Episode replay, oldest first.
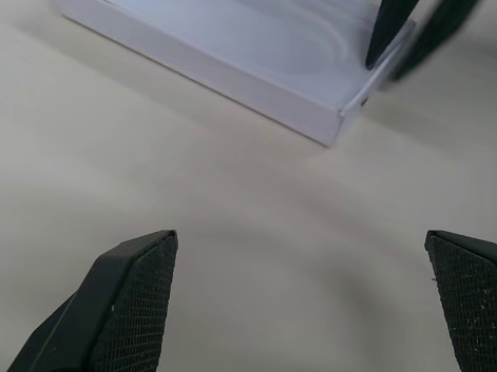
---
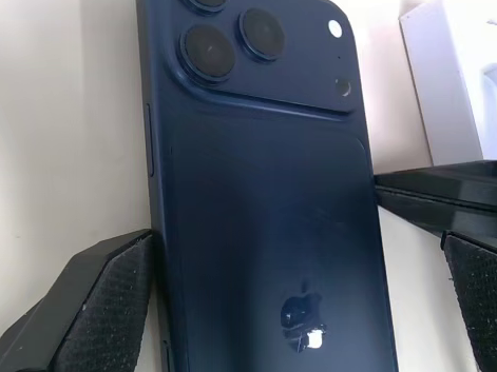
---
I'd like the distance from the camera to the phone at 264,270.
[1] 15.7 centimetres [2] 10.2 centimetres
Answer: [2] 10.2 centimetres
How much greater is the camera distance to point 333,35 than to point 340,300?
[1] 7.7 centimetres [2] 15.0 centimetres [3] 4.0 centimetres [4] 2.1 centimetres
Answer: [4] 2.1 centimetres
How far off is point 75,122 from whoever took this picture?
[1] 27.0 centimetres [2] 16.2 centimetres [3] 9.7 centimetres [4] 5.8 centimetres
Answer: [3] 9.7 centimetres
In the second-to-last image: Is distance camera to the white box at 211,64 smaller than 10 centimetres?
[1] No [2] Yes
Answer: [1] No
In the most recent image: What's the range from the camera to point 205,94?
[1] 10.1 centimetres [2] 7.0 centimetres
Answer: [1] 10.1 centimetres
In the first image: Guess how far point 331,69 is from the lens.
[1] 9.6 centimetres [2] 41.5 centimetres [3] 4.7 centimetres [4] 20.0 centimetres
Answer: [4] 20.0 centimetres
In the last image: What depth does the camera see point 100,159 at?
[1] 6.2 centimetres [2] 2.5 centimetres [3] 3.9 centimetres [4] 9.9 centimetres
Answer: [4] 9.9 centimetres
